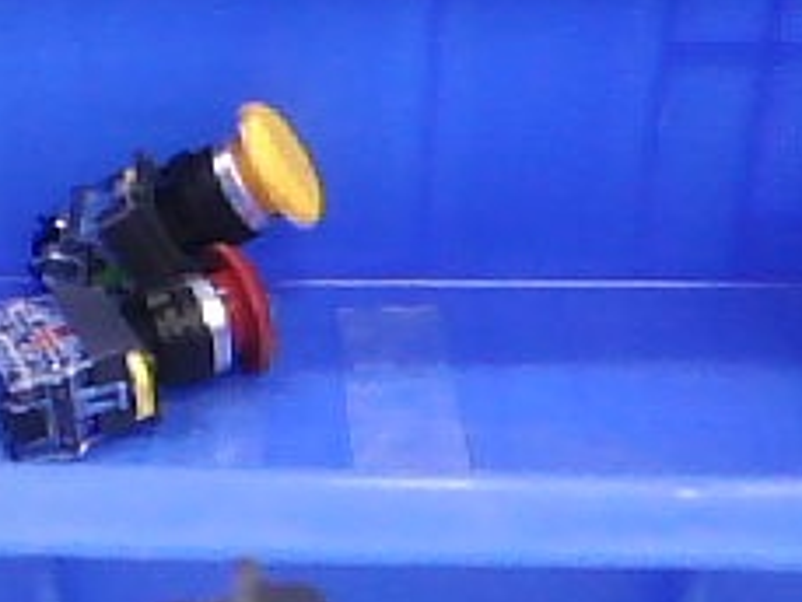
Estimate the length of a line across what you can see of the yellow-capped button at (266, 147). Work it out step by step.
True size ≈ 3.7 cm
Endpoints: (245, 105), (305, 224)
Size in pixels = sqrt((305 - 245)^2 + (224 - 105)^2) = 133 px
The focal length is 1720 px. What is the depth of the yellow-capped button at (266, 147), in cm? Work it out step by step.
Distance = focal length * true size / size in pixels = 1720 * 3.7 / 133 = 47.8 cm
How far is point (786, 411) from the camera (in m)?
0.468
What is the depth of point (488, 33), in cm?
47.8
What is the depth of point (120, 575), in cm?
18.5
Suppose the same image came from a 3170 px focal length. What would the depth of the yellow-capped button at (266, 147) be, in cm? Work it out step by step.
Distance = focal length * true size / size in pixels = 3170 * 3.7 / 133 = 88.2 cm
